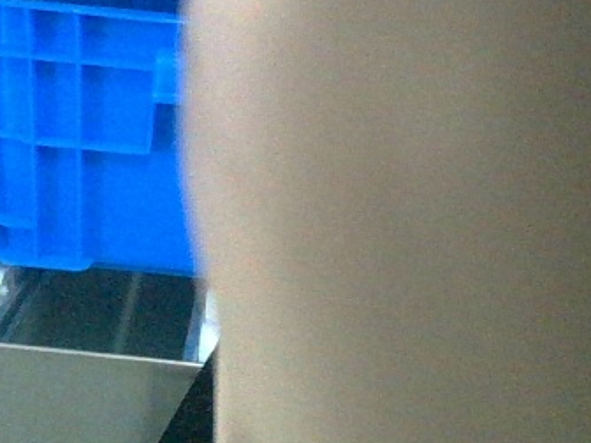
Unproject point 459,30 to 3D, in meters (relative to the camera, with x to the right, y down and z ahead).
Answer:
(0.014, -0.016, 0.061)

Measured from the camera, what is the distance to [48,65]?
15.04 inches

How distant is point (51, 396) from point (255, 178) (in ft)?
1.073

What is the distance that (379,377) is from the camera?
70mm

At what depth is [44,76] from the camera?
1.266 feet

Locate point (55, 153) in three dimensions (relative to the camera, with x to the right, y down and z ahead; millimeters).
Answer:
(-142, -40, 410)

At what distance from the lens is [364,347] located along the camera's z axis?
2.76 inches

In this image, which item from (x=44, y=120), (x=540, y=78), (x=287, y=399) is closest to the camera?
(x=540, y=78)

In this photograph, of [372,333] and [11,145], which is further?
[11,145]

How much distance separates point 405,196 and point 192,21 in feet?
0.127

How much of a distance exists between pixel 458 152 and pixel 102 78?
13.92 inches

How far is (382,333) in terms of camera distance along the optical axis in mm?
69

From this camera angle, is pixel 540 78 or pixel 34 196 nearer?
pixel 540 78

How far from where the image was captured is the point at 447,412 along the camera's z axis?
0.066 meters

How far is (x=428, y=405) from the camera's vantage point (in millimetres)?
67

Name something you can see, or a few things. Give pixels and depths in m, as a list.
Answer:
- cream-beige tray (493, 150): 0.060 m

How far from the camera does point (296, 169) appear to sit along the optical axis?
0.235ft
